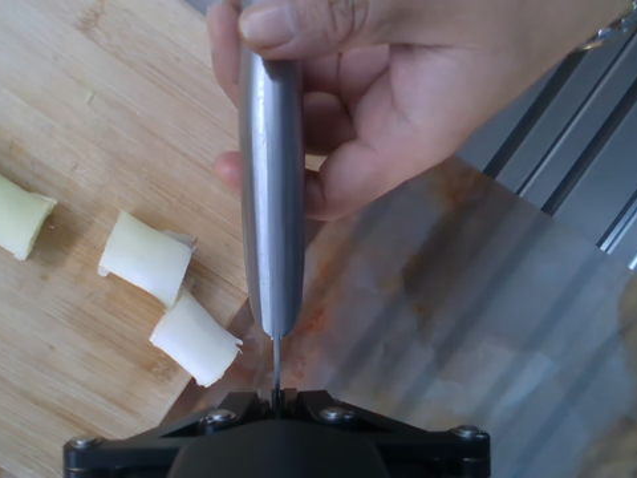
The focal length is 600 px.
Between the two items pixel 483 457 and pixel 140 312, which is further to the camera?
pixel 140 312

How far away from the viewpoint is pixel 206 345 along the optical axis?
0.281 m

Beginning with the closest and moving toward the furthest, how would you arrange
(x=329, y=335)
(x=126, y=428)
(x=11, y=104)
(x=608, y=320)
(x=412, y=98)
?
(x=412, y=98), (x=11, y=104), (x=126, y=428), (x=329, y=335), (x=608, y=320)

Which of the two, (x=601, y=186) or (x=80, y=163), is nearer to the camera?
(x=80, y=163)

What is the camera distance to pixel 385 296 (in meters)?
0.330

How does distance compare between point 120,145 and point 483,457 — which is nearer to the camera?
point 483,457

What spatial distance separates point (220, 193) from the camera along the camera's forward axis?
28.9 cm

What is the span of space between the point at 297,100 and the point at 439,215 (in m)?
0.189

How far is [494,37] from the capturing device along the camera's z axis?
0.150m

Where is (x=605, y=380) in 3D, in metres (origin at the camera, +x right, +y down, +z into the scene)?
(0.167, 0.082, 0.360)

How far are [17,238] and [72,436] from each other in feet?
0.342

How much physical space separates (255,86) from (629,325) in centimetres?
29.8

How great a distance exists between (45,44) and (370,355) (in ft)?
0.740

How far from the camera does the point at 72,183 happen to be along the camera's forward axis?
0.276 meters

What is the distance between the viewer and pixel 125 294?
287 mm

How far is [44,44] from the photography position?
265 mm

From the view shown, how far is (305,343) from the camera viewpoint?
12.86 inches

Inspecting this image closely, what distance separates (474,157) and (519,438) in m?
0.166

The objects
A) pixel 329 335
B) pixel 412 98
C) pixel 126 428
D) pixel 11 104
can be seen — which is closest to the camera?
pixel 412 98

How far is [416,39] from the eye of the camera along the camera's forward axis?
14.9 centimetres

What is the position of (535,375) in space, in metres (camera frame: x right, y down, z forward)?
(0.124, 0.078, 0.352)

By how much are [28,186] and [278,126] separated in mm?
173

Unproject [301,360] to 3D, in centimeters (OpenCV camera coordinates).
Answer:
(-0.9, 6.6, 32.8)
